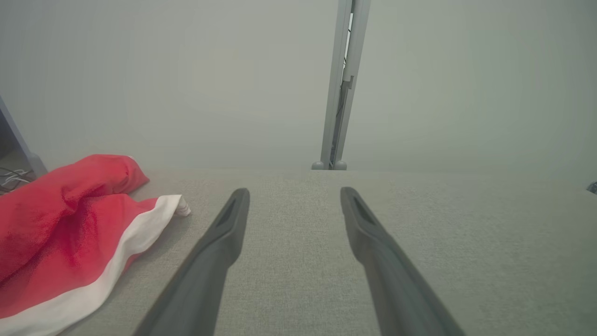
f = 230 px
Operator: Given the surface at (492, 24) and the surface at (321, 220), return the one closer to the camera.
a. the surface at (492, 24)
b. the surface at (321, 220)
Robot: b
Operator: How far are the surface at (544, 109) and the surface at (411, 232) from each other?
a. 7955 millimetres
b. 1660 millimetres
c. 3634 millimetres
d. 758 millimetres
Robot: d
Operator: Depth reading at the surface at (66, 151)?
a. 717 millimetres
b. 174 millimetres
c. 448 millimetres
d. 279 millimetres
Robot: a
